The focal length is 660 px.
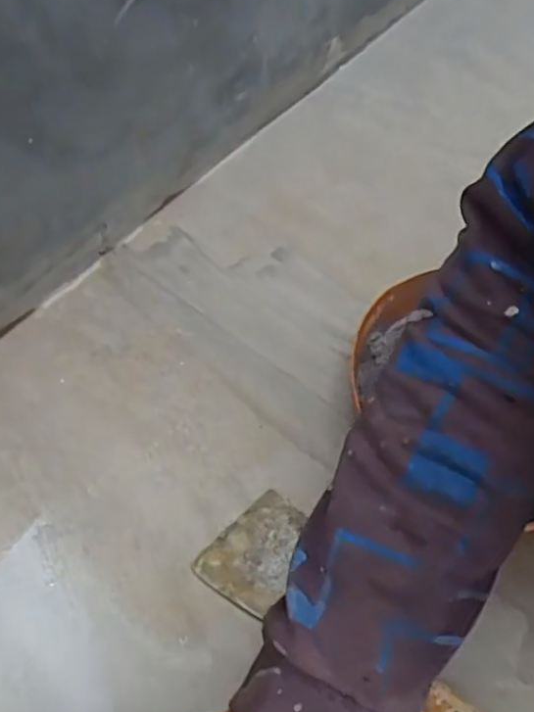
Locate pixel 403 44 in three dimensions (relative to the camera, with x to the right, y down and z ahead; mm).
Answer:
(140, -323, 706)

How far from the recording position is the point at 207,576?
0.372 meters

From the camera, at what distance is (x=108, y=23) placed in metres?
0.400

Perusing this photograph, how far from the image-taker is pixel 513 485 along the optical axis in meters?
0.285

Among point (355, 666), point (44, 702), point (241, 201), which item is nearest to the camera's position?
point (355, 666)

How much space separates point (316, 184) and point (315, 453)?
25.6cm

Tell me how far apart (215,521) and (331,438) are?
9.3cm

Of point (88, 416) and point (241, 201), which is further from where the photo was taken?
point (241, 201)

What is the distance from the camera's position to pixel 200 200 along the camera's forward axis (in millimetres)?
547

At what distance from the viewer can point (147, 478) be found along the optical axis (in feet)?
1.342

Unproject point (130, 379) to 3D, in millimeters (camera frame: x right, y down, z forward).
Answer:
(-94, 17, 451)

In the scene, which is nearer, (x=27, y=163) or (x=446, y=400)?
(x=446, y=400)

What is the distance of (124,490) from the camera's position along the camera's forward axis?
1.323 ft

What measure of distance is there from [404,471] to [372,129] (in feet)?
1.407

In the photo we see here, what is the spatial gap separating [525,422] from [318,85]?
478 mm

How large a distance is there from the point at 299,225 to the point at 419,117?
192mm

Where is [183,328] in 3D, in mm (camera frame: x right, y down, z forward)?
(-60, -19, 473)

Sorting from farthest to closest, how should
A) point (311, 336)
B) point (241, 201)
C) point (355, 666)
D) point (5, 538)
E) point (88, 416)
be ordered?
point (241, 201) → point (311, 336) → point (88, 416) → point (5, 538) → point (355, 666)

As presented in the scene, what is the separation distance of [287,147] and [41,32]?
0.270 meters

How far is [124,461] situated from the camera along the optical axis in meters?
0.414

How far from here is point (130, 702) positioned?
0.336 m

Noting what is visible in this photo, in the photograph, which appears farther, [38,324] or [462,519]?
[38,324]

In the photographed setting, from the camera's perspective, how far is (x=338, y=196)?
22.18 inches
